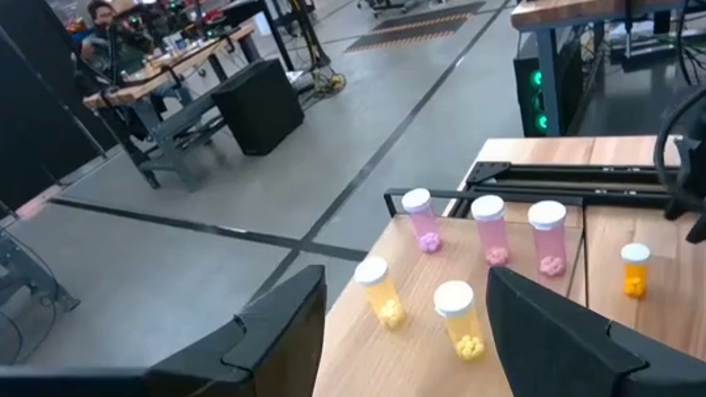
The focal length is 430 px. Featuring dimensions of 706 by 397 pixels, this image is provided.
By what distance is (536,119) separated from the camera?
6.408 ft

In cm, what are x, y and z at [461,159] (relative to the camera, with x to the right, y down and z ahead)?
(59.7, -21.4, 230.2)

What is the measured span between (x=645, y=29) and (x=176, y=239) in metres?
2.906

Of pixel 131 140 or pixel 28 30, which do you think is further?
pixel 28 30

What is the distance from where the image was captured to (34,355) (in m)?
2.241

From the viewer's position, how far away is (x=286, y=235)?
2313 mm

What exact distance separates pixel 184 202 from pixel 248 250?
1035mm

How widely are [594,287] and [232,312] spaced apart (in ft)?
5.758

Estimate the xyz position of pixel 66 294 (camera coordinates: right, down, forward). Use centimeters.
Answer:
(-165.2, 55.4, 250.1)

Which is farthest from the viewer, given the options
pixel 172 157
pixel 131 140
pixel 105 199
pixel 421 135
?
pixel 105 199

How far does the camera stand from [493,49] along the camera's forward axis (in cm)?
336.6

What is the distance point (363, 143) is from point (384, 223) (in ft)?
2.989

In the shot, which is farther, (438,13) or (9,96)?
(438,13)

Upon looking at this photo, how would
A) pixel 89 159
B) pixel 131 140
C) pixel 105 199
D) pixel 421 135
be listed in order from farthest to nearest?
pixel 89 159 → pixel 105 199 → pixel 131 140 → pixel 421 135

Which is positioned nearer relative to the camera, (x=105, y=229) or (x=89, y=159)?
(x=105, y=229)

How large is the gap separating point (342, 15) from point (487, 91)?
3.585 metres

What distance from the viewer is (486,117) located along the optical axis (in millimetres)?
2555

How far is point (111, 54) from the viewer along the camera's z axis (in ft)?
10.274

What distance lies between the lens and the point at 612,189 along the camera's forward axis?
1.862ft

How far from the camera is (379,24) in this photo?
16.750 ft

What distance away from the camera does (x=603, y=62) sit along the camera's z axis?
7.370 feet

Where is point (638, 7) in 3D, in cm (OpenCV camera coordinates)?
(83.2, -55.8, 119.8)

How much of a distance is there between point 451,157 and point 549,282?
6.828 ft
